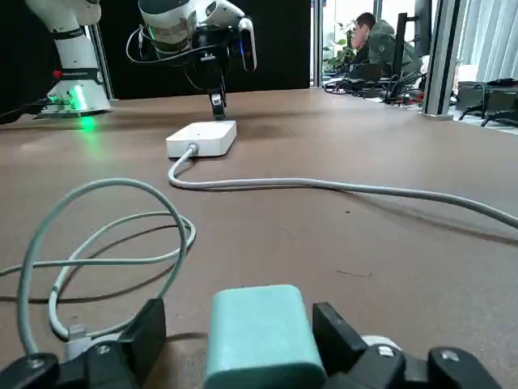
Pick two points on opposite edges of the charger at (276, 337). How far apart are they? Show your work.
Physical span ≈ 4.0 cm
Edge pixels: (208, 337), (314, 337)
Span in pixels = 314 - 208 = 106 px
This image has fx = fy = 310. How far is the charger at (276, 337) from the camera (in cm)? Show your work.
Depth = focal length * physical span / span in pixels = 310 * 4.0 / 106 = 11.7 cm
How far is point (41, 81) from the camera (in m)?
1.06
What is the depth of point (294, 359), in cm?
10.5
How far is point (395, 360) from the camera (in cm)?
9.6
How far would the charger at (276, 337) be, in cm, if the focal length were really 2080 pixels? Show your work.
Depth = focal length * physical span / span in pixels = 2080 * 4.0 / 106 = 78.5 cm
